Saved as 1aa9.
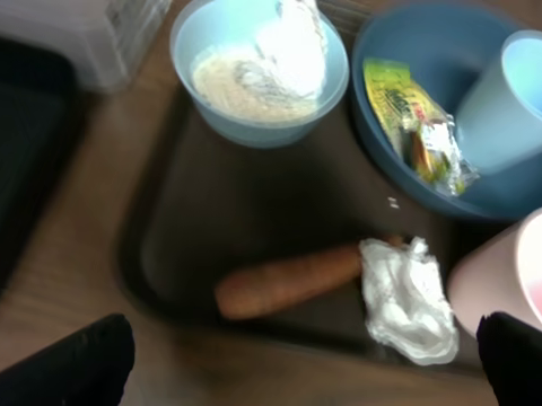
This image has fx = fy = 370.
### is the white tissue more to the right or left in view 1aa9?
right

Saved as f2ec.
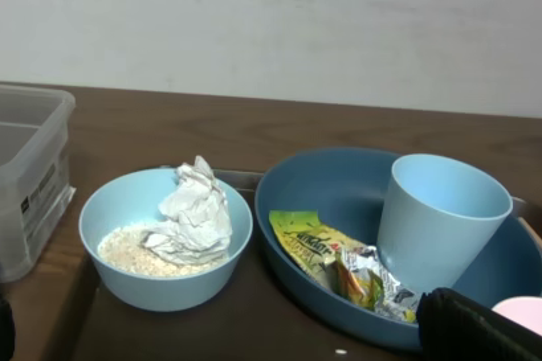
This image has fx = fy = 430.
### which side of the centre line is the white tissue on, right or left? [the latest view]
left

